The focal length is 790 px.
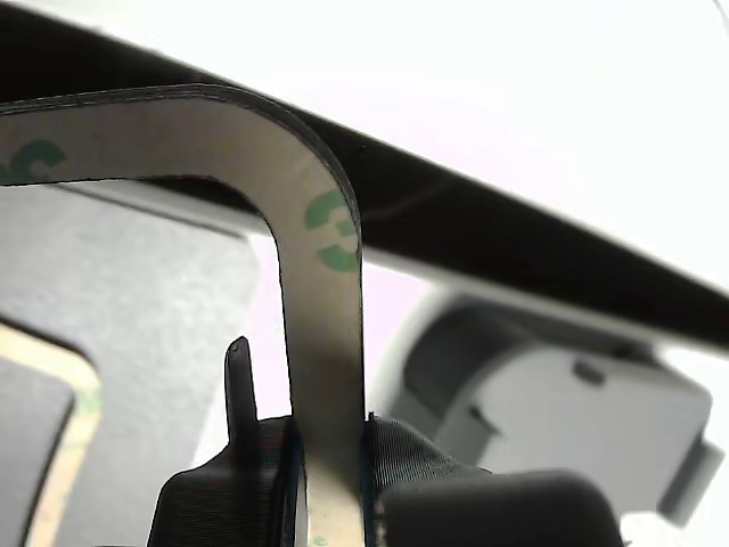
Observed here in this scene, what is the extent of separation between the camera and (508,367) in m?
0.312

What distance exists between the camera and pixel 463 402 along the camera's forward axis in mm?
311
